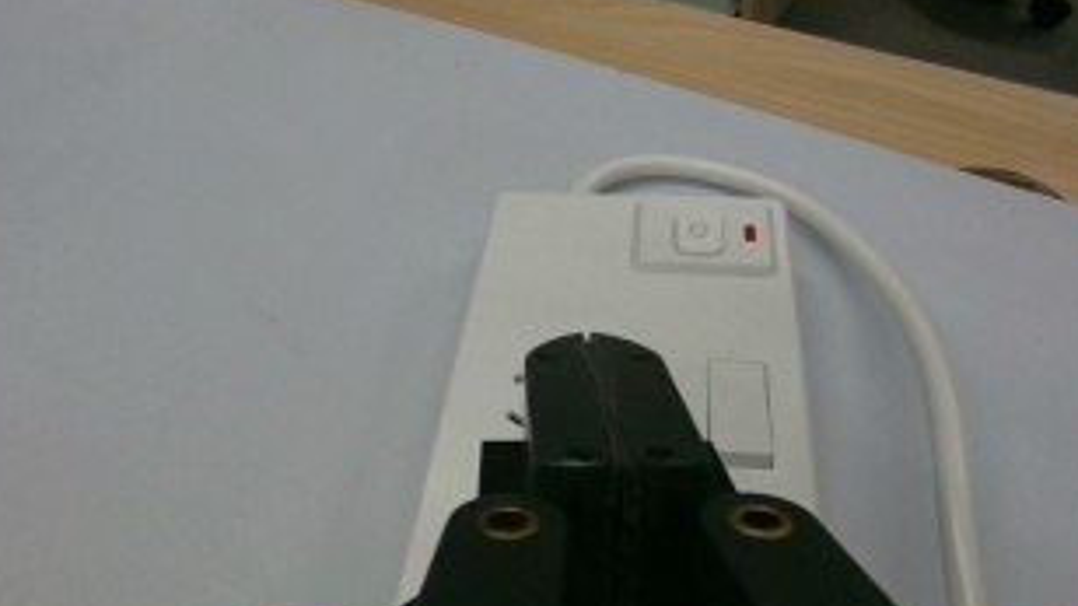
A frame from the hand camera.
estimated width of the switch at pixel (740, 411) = 1.3 centimetres.
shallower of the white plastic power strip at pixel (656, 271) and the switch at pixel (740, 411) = The switch.
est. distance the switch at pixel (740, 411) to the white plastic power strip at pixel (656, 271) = 4.9 centimetres.
